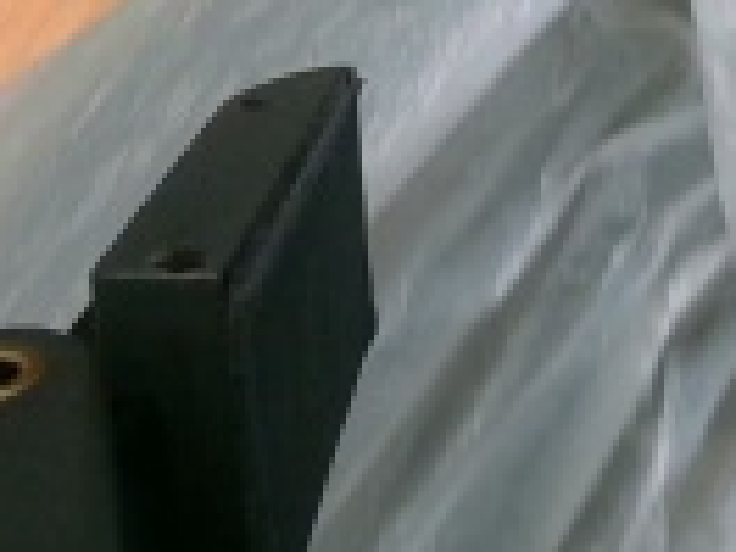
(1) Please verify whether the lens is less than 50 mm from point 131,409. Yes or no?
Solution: No
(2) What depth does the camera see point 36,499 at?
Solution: Around 68 mm.
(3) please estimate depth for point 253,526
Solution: Around 84 mm.
